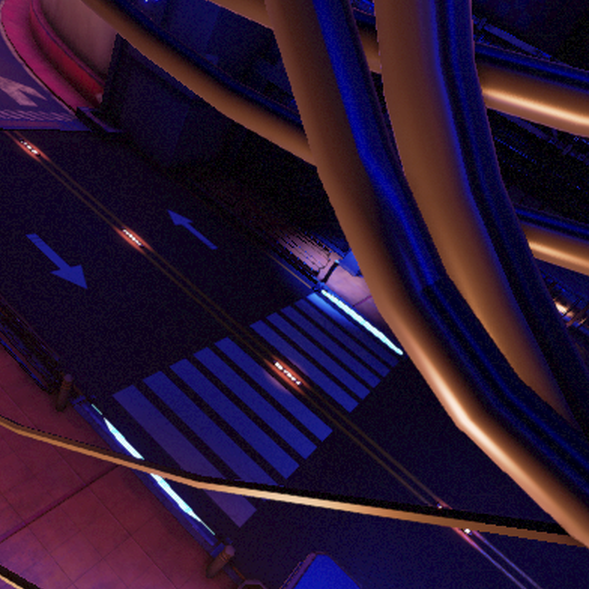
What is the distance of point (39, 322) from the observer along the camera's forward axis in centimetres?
1236

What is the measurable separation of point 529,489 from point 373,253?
1.43 ft

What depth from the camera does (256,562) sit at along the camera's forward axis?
993 cm

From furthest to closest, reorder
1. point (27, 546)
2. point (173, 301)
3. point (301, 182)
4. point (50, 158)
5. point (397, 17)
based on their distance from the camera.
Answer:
point (301, 182)
point (50, 158)
point (173, 301)
point (27, 546)
point (397, 17)

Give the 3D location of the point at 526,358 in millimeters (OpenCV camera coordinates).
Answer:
(516, 152, 1151)

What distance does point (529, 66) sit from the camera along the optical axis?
52.7 inches

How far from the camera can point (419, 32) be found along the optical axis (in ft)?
3.66

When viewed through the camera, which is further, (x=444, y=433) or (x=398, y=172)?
(x=444, y=433)

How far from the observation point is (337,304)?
69.6 feet

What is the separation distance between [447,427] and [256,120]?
17744 millimetres

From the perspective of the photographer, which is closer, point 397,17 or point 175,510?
point 397,17

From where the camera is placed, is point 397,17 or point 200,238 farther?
point 200,238

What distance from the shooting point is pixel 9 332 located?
35.0 ft

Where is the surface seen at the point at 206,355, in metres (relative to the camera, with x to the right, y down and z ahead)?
(-2.77, 1.93, 14.59)

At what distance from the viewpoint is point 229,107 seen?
6.32ft

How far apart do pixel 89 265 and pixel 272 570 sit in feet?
35.6

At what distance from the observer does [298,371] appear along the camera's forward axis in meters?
16.2

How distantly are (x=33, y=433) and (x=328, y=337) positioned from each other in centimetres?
1729

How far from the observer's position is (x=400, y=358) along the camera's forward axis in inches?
796

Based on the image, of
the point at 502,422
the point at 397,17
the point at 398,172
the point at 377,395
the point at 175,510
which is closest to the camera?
the point at 502,422

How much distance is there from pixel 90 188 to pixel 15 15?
2171 centimetres

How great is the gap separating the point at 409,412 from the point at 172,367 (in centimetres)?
882

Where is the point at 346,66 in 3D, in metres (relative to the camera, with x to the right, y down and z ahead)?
(0.07, -0.33, 0.77)
